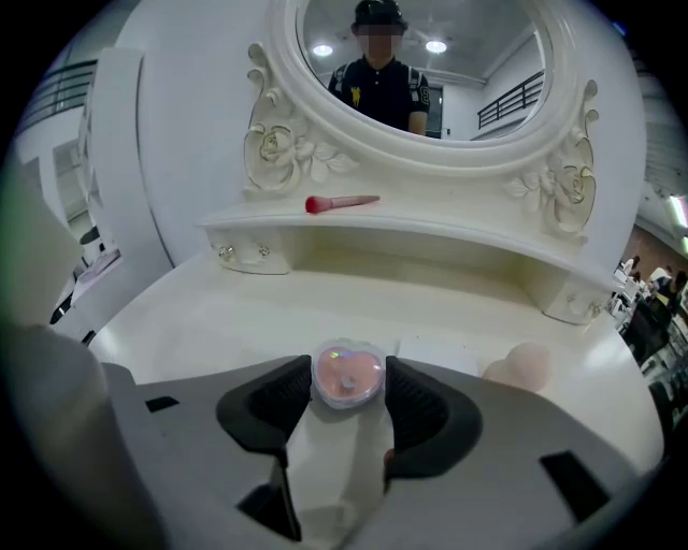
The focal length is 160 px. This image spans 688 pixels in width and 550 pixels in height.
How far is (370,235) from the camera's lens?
267mm

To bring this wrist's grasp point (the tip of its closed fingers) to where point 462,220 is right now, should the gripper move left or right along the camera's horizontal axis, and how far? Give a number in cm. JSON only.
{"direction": "right", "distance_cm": 13.0}

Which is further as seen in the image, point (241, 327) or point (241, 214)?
point (241, 214)

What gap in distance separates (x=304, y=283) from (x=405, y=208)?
163 mm

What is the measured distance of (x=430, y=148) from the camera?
17.0 cm

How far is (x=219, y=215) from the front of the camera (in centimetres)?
20.6

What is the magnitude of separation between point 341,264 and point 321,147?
0.194m

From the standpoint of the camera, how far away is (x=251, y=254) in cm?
21.2

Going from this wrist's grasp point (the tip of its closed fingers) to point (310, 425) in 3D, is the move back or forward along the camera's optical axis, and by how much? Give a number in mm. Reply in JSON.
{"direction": "back", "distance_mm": 20}

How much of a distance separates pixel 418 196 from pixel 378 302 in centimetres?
17.2

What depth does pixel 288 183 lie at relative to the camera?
0.257 m

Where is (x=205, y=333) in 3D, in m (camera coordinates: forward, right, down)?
(0.145, -0.163, 0.064)

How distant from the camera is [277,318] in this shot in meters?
0.167

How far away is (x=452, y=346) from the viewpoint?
0.133 m

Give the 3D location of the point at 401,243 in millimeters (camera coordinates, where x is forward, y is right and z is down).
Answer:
(259, 88, -58)

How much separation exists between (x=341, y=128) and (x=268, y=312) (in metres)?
0.267

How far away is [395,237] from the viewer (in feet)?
0.842

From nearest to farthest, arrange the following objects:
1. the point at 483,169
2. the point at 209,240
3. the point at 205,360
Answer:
1. the point at 205,360
2. the point at 483,169
3. the point at 209,240

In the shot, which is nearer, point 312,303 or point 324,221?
point 324,221

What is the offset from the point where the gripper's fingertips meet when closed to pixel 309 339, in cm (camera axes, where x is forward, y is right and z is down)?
(3.9, -3.0, 0.6)

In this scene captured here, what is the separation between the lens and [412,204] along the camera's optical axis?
215 millimetres

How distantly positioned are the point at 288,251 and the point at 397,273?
16.1 cm

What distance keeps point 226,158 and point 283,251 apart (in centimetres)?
31.4

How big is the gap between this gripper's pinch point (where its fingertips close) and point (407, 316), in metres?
0.095

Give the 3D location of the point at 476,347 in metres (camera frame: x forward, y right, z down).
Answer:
(0.129, 0.127, 0.069)

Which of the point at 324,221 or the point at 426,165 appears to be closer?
the point at 324,221

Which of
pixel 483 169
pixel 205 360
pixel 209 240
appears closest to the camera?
pixel 205 360
